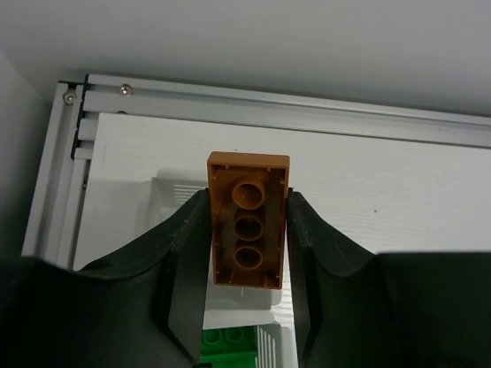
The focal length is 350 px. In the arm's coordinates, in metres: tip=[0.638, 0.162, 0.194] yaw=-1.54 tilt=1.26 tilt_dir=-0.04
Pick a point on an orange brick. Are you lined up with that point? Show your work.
Orange brick: pixel (247, 230)
Where the gripper would land if lowered vertically: (249, 199)
Offset right in the picture ~ -0.001 m
Offset up in the picture ~ -0.014 m
Picture right, in the arm's axes = (cos(yaw), sin(yaw)) = (cos(-1.54), sin(-1.54)) = (0.031, -1.000)
Picture up, in the arm's axes = (-sin(yaw), cos(yaw)) = (1.000, 0.031)
Move = offset right * picture right + offset up * picture up = -0.001 * (0.031, -1.000) + (-0.014) * (1.000, 0.031) = (-0.014, 0.001) m
New position = tip + move = (0.638, 0.162) + (-0.014, 0.001) = (0.624, 0.163) m
Distance to move = sqrt((-0.014)**2 + 0.001**2) = 0.014 m
Lined up (within 0.02 m)? 0.014 < 0.02, so yes
